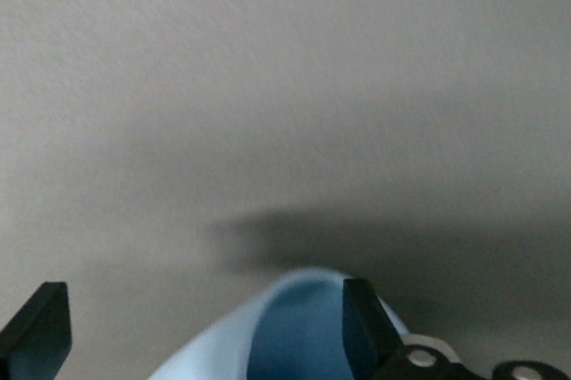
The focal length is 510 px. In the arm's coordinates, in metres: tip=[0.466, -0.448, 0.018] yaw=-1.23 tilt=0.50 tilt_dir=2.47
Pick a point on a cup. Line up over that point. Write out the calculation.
Cup: at (270, 361)
Spot straight below the gripper: (207, 316)
Gap right in the image ≈ 0.016 m
Gap up in the image ≈ -0.024 m
Image right, in the arm's axes = (cos(yaw), sin(yaw)) = (cos(-1.23), sin(-1.23)) = (0.334, -0.942)
Image up, in the arm's axes = (-sin(yaw), cos(yaw)) = (0.942, 0.334)
Move = gap right × image right + gap up × image up = 0.016 × (0.334, -0.942) + (-0.024) × (0.942, 0.334) = (-0.017, -0.023) m
Target = tip + move = (0.466, -0.448) + (-0.017, -0.023) = (0.449, -0.471) m
Distance to move = √((-0.017)² + (-0.023)²) = 0.029 m
Lined up already (within 0.02 m)? 0.029 ≥ 0.02, so no
